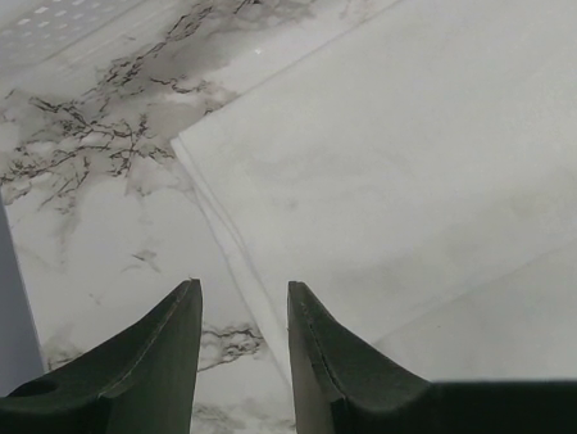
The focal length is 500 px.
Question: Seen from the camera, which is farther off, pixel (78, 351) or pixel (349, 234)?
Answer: pixel (78, 351)

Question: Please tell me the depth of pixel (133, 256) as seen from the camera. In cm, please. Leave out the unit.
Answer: 27.1

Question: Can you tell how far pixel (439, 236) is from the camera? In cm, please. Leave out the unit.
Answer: 22.6

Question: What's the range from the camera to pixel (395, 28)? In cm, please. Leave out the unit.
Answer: 22.9

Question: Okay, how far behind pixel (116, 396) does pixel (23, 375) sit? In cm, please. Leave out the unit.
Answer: 24.0

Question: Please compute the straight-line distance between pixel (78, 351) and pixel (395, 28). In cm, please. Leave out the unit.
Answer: 24.1

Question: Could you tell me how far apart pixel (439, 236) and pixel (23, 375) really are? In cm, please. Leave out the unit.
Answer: 26.5

